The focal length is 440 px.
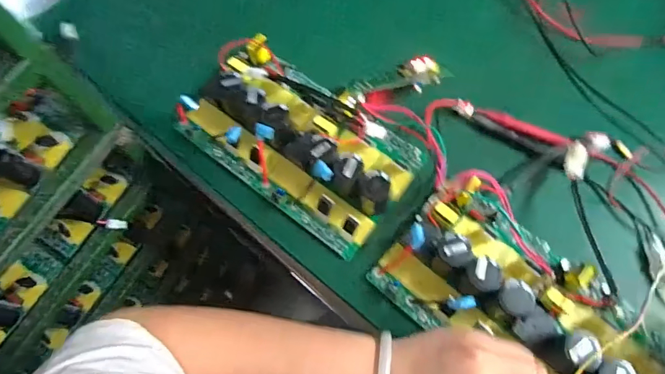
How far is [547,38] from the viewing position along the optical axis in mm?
507

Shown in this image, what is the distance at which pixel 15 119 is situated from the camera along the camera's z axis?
452mm

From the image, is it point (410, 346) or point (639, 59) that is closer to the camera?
point (410, 346)

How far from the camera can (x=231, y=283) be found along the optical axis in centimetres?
102.3

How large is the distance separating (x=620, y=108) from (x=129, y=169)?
0.576m

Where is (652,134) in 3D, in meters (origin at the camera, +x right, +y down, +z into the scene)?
(0.327, -0.053, 0.453)

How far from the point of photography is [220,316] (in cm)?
37.4

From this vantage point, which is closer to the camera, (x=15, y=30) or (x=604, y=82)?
(x=15, y=30)

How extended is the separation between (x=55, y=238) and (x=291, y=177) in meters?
0.327

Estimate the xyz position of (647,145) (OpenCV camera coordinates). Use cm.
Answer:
(32.1, -4.2, 45.3)

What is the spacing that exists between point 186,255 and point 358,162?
51.9 cm

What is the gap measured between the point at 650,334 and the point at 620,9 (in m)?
0.432

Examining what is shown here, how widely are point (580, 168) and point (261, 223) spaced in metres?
0.322

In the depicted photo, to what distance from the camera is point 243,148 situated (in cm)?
46.8

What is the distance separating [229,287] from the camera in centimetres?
102.1

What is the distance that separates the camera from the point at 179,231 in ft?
2.540

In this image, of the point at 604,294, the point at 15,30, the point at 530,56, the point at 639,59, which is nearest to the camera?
the point at 15,30

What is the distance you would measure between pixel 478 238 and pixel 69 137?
441 millimetres

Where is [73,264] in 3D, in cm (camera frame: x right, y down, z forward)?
(-31.2, 9.4, 53.5)

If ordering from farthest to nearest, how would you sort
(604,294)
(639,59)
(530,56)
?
(530,56) > (639,59) > (604,294)

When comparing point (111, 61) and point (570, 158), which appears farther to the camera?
point (111, 61)

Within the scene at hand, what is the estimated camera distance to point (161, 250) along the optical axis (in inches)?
29.50

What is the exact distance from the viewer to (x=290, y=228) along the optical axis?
18.21 inches
